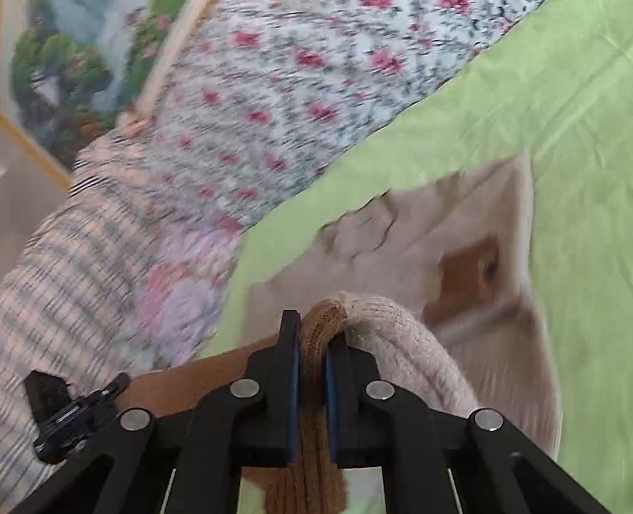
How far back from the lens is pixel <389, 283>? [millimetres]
396
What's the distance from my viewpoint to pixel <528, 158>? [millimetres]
299
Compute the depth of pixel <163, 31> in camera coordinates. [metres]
0.712
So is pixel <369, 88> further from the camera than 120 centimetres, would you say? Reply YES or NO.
NO.
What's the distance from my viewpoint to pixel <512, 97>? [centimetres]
34.3
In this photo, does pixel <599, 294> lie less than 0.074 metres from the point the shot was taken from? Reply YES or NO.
NO.
